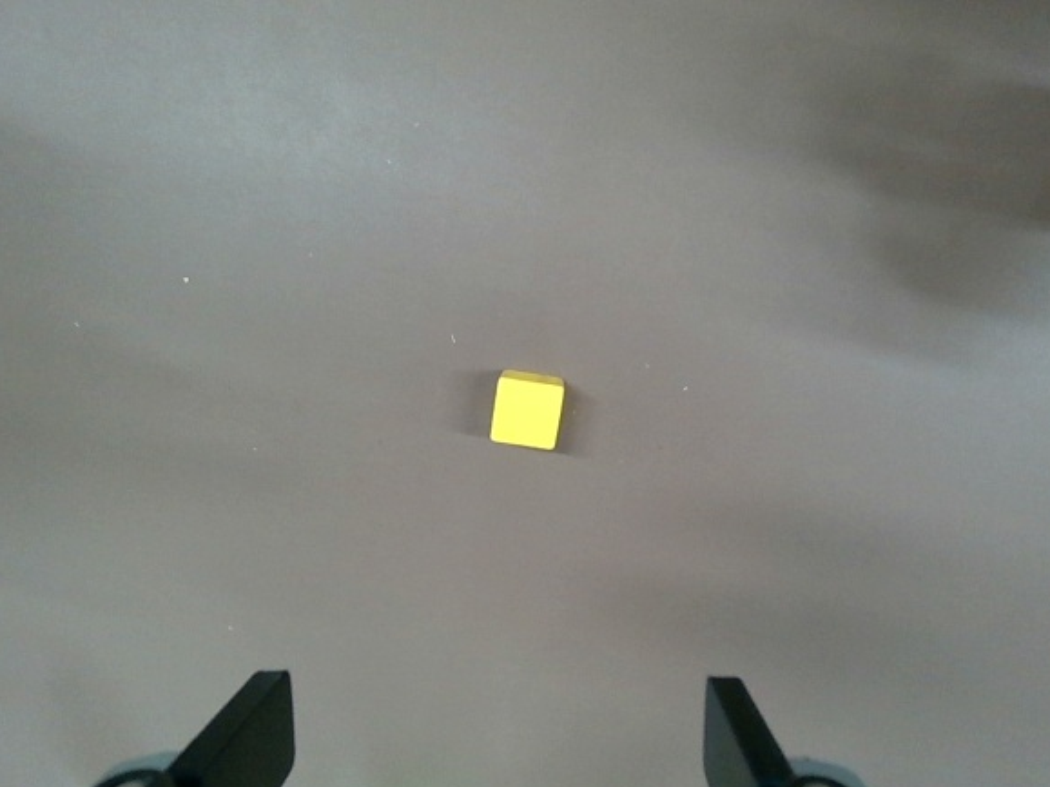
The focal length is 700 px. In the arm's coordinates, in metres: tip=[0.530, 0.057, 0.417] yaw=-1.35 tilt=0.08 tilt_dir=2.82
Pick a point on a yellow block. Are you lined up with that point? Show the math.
Yellow block: pixel (530, 399)
Where the gripper would land: (554, 425)
Gap right in the picture ~ -0.018 m
Gap up in the picture ~ 0.019 m
Picture right, in the arm's axes = (cos(yaw), sin(yaw)) = (cos(-1.35), sin(-1.35)) = (0.219, -0.976)
Picture up, in the arm's axes = (-sin(yaw), cos(yaw)) = (0.976, 0.219)
Move = gap right * picture right + gap up * picture up = -0.018 * (0.219, -0.976) + 0.019 * (0.976, 0.219) = (0.015, 0.022) m
Goal = tip + move = (0.530, 0.057) + (0.015, 0.022) = (0.545, 0.079) m
Distance to move = sqrt(0.015**2 + 0.022**2) = 0.027 m
Lined up (within 0.02 m)? 0.027 >= 0.02, so no
